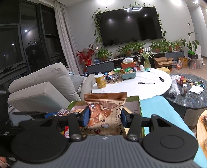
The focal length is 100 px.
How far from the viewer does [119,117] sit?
0.409ft

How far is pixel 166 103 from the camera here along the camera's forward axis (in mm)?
324

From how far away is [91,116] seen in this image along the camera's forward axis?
129 millimetres

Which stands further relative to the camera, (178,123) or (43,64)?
(43,64)

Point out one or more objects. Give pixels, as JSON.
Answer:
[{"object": "dark marble round table", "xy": [191, 95]}]

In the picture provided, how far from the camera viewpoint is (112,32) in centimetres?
207.8

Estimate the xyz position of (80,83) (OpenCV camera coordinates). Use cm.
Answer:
(-19.7, -2.0, 77.7)

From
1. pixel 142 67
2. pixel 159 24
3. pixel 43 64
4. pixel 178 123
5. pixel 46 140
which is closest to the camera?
pixel 46 140

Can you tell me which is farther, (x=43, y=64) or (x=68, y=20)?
(x=68, y=20)

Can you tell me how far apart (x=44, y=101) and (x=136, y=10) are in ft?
8.54

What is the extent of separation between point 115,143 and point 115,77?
0.92m

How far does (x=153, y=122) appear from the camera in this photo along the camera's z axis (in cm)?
7.1

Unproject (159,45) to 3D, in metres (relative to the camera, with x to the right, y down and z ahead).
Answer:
(1.329, -0.963, 1.909)

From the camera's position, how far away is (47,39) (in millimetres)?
1601

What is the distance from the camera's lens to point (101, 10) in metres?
1.87

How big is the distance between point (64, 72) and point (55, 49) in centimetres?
179.4

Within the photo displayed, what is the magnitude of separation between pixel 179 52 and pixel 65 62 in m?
2.94

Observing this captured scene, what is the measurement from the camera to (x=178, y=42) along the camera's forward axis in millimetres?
1849
